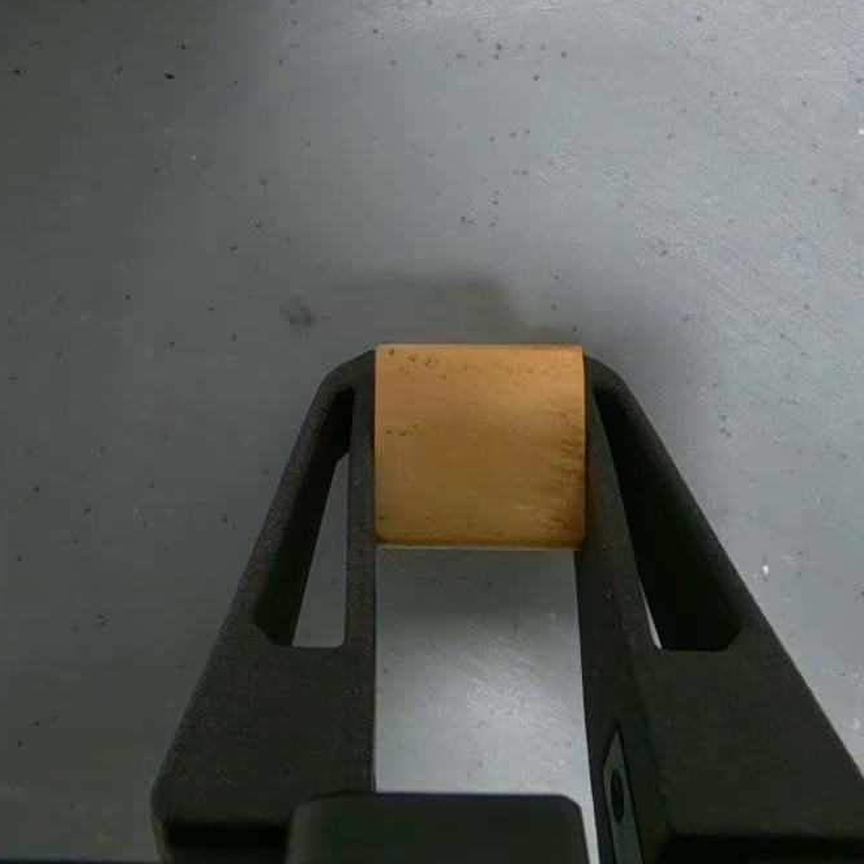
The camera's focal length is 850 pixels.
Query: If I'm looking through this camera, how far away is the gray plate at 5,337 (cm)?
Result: approx. 13.2 cm
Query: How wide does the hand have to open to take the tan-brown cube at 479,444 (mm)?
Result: approx. 30 mm
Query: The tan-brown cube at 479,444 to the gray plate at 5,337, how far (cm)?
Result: approx. 7.6 cm
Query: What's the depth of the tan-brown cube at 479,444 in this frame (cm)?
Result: approx. 11.9 cm
